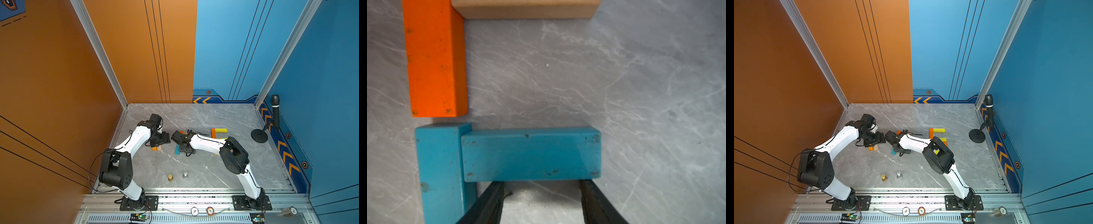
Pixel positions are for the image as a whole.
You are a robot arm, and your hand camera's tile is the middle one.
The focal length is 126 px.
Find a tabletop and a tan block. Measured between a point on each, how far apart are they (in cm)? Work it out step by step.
Tabletop: pixel (639, 87), depth ≈ 9.1 cm
Tan block: pixel (524, 8), depth ≈ 7.7 cm
Gap across the image ≈ 9.2 cm
Depth gap = 9.1 - 7.7 = 1.4 cm
Total distance = √(gap across the image² + depth gap²) = √(9.2² + 1.4²) = 9.3 cm
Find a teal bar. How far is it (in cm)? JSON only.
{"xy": [531, 153], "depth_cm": 8.1}
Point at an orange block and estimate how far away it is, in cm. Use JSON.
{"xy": [435, 58], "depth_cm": 7.7}
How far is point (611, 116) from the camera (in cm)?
9.3
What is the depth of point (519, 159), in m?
0.08
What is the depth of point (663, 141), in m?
0.09
